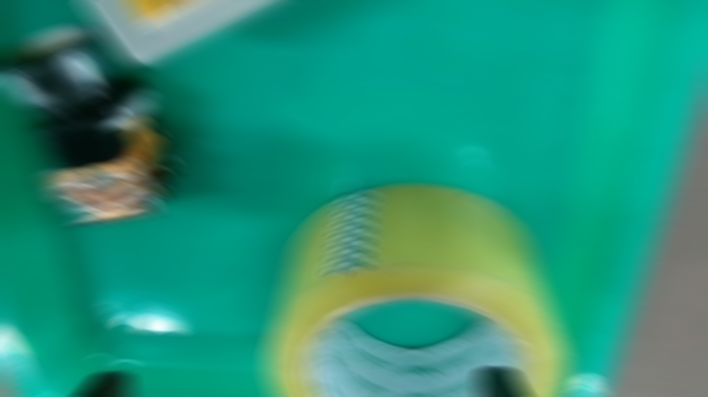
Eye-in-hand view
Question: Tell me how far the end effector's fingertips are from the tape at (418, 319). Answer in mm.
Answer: 115 millimeters

